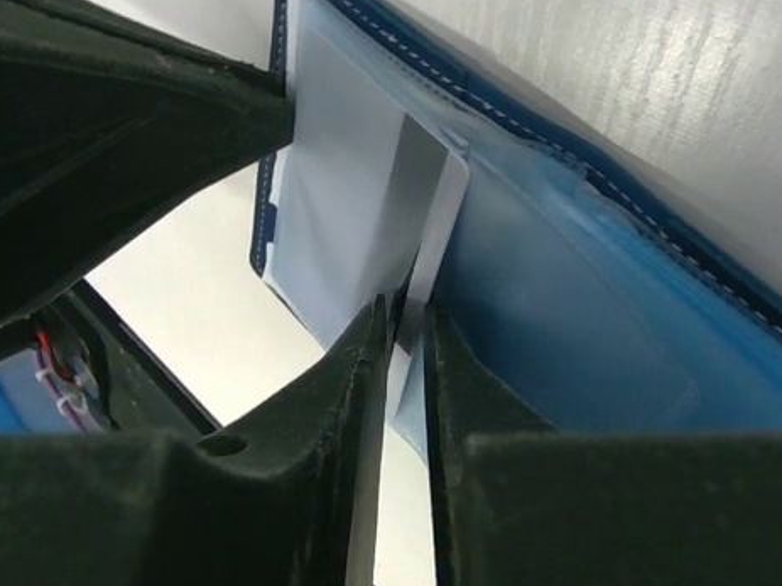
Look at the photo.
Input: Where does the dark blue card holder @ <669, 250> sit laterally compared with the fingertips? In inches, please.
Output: 1.7 in to the right
